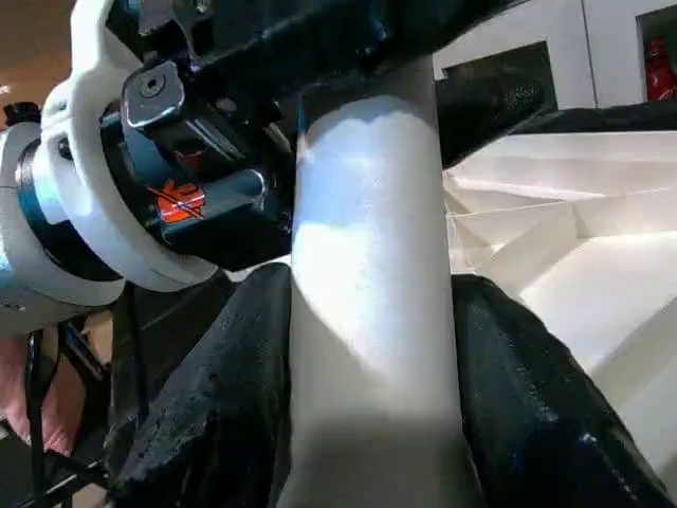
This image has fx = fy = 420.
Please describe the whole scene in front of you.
A smooth, pale, rounded object runs up the middle of the view, with black fingers on either side of it. On the left there is white and black machinery with a small orange-red label. On the right is a white structure with raised edges and dividers, partly in bright light.

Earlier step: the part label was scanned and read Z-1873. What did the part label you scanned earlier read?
Z-1873

distance from camera to the spot at pixel (364, 265)? A rough figure will do.
89mm.

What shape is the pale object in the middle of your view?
It is long and rounded, like a cylinder.

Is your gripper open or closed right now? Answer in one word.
Closed

